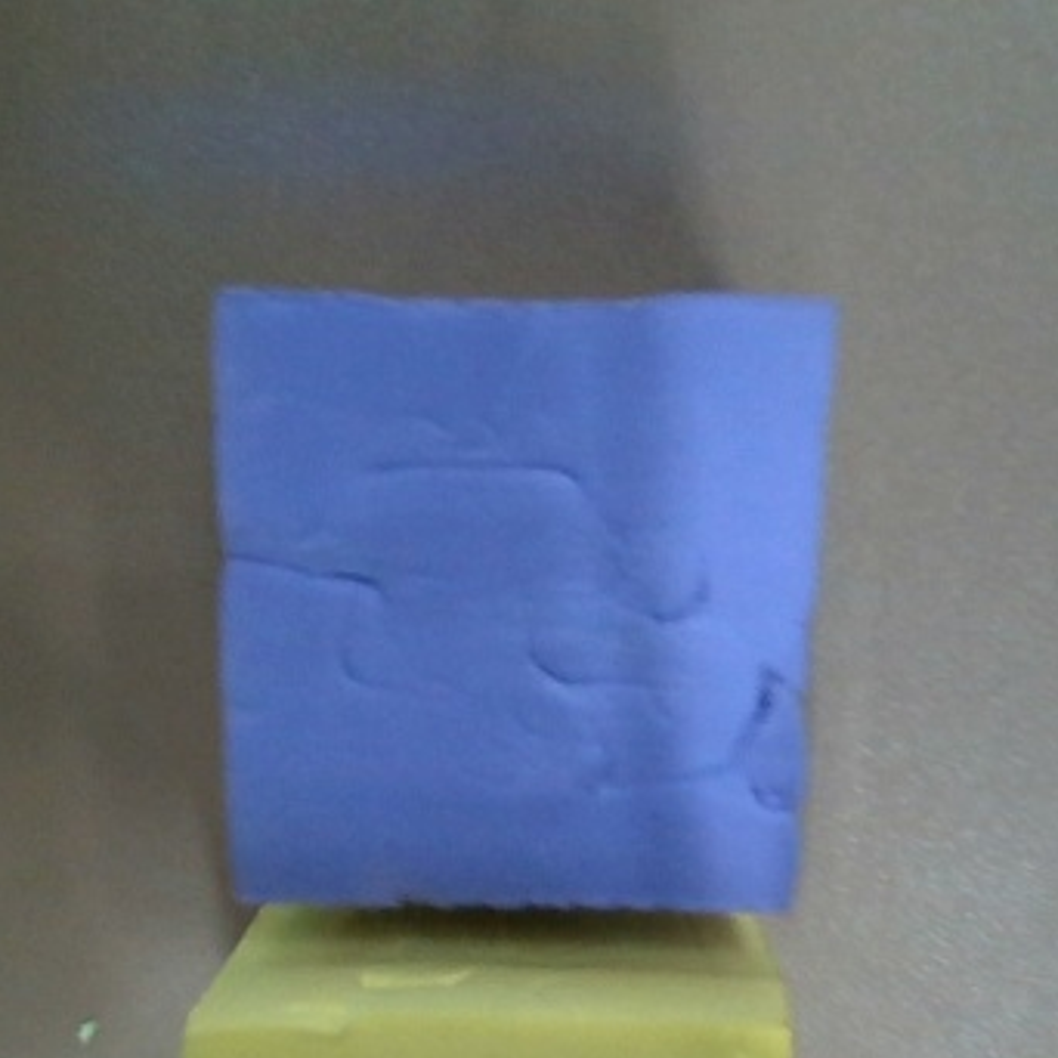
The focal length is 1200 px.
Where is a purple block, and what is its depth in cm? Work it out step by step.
Pixel: (524, 527)
Edges: (521, 903), (526, 300)
Size in the image = sqrt((526 - 521)^2 + (903 - 300)^2) = 603 px
Actual size ≈ 6.1 cm
Distance from the camera = focal length * actual size / size in the image = 1200 * 6.1 / 603 = 12.1 cm
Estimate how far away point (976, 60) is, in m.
0.160
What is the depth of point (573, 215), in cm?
16.7
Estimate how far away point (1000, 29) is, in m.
0.159
